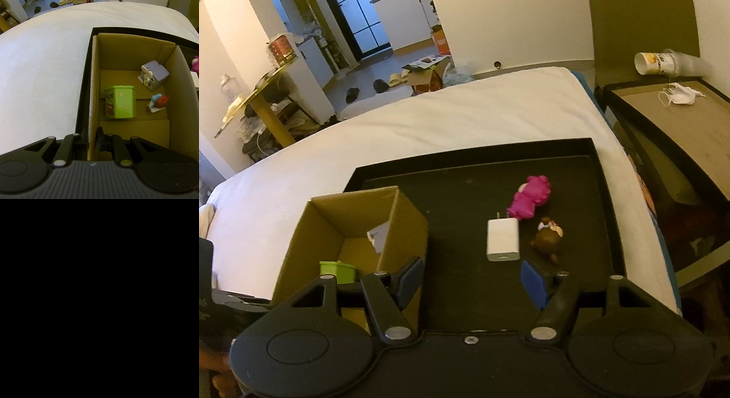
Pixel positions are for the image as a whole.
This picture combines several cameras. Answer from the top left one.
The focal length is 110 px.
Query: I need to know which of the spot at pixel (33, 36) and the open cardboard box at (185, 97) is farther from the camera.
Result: The spot at pixel (33, 36)
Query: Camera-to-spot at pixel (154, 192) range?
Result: 1.3in
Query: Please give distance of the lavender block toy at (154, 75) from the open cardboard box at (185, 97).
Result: 2.7in
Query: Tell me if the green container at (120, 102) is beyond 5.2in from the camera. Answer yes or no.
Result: Yes
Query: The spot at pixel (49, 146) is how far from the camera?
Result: 2.9in
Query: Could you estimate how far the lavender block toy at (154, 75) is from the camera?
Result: 7.2in
